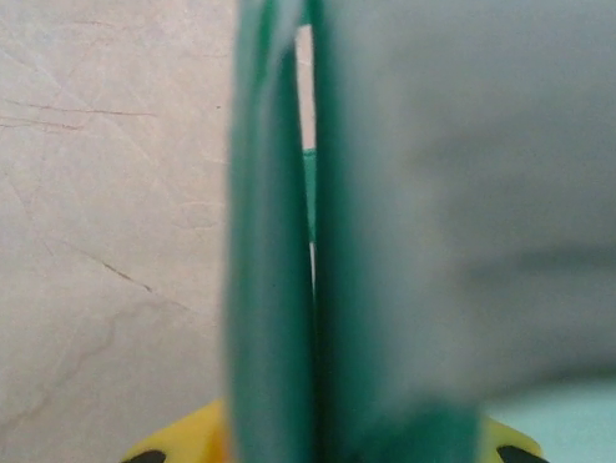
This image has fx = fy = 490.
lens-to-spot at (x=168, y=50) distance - 20 cm.
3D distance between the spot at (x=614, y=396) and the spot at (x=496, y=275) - 5 cm.
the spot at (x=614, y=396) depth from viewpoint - 16 cm.
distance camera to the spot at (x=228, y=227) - 19 cm.
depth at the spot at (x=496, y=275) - 17 cm.
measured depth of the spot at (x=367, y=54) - 19 cm.
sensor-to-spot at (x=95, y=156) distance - 17 cm.
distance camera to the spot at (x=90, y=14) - 18 cm.
